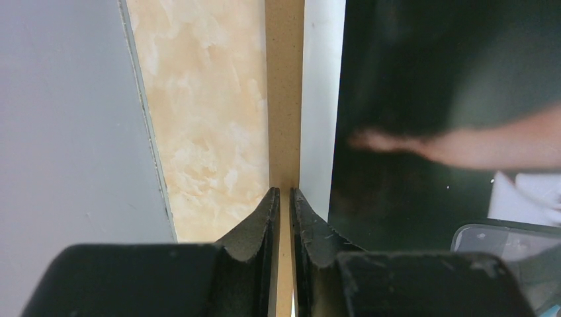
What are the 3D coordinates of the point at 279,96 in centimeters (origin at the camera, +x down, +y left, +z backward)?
(-3.0, 0.3, -13.7)

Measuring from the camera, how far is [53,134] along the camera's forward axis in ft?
0.609

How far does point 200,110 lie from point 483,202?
145 millimetres

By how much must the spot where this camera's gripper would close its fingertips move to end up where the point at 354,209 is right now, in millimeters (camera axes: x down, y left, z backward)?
(5, -34, 9)

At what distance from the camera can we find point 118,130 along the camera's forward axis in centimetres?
22.8

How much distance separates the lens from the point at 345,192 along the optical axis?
0.139 meters

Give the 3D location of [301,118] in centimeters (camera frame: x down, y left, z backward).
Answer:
(-1.9, -0.8, -13.6)

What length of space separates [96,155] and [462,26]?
23.8 cm

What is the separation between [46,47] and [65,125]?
0.050 m

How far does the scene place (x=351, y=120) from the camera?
127 mm

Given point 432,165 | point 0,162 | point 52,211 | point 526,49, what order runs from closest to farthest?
point 526,49 → point 432,165 → point 0,162 → point 52,211

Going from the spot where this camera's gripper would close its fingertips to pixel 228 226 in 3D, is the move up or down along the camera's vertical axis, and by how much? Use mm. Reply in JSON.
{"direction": "down", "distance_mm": 24}

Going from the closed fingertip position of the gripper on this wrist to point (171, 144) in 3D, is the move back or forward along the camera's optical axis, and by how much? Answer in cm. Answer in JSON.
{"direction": "forward", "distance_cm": 3.1}

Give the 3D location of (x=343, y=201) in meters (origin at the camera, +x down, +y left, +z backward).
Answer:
(0.021, -0.029, -0.141)

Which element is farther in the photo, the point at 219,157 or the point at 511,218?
the point at 219,157

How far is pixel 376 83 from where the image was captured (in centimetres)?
11.7

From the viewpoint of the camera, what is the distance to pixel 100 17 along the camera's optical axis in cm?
20.9

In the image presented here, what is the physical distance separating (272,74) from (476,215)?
108 millimetres

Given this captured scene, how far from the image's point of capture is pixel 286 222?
156 millimetres

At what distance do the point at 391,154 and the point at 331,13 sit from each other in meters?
0.064

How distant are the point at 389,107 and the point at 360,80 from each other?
0.054ft

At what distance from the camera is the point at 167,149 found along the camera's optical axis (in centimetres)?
18.2

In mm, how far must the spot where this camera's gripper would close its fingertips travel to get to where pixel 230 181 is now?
39

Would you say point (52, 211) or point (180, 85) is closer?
point (180, 85)

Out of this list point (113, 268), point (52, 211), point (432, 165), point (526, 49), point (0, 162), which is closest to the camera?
point (113, 268)

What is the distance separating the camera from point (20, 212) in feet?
0.562

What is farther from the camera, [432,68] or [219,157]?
[219,157]
